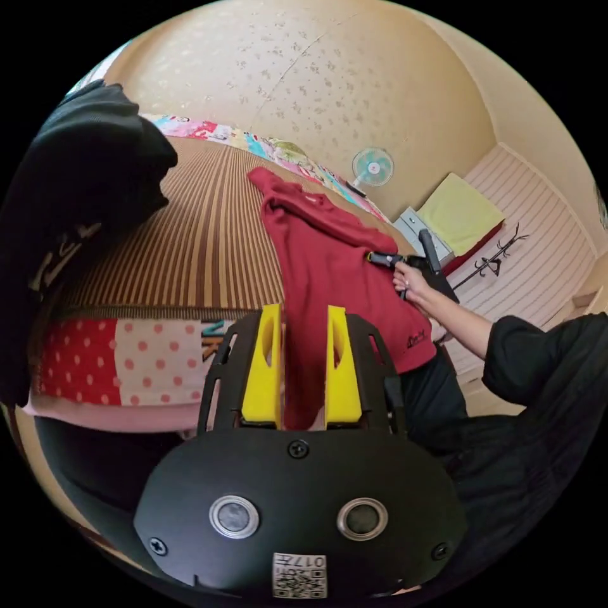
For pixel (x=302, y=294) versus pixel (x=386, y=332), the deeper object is pixel (x=386, y=332).
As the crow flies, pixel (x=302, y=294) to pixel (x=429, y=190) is 3.640 metres.
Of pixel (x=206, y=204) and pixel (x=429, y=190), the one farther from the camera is pixel (x=429, y=190).
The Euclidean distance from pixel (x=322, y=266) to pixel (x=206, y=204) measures 0.332 metres.
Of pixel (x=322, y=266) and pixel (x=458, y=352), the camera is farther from pixel (x=458, y=352).
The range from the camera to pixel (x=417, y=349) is 0.523 metres.
